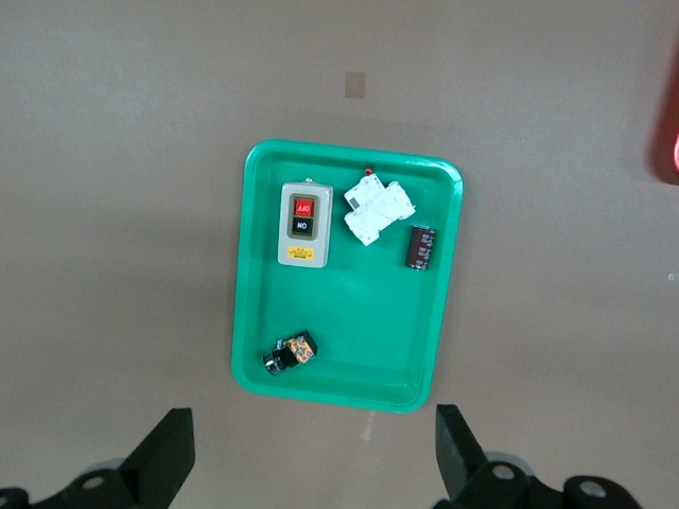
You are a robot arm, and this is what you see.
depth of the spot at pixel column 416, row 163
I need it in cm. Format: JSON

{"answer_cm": 48.3}

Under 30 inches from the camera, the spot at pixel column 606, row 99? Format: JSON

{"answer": true}

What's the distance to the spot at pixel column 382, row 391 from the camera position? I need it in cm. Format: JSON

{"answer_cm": 55.4}

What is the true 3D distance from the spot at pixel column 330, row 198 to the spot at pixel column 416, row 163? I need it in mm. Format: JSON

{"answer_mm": 109}

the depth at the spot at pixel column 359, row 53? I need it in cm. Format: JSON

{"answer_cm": 48.5}

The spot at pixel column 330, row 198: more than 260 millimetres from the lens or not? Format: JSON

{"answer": true}

